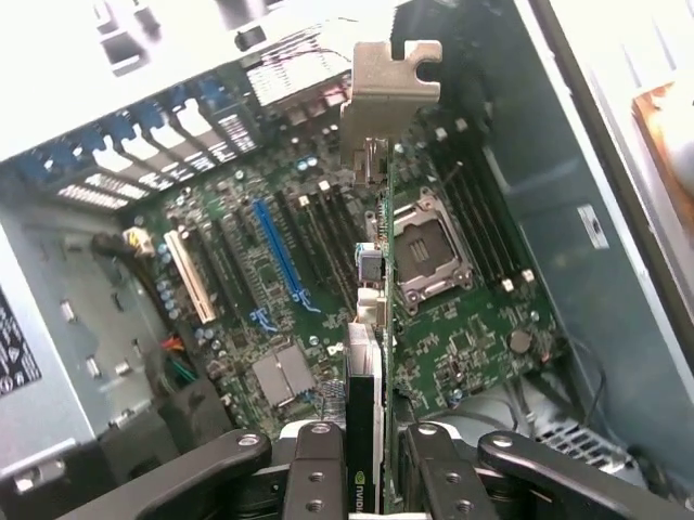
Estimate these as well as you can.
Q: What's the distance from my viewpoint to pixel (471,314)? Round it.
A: 39 centimeters
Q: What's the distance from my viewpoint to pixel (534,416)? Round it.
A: 41 centimeters
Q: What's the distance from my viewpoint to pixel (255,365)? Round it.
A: 38 centimeters
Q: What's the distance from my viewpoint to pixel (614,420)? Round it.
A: 37 centimeters
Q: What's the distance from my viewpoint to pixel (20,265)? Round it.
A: 24 centimeters
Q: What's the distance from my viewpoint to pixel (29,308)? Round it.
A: 24 centimeters
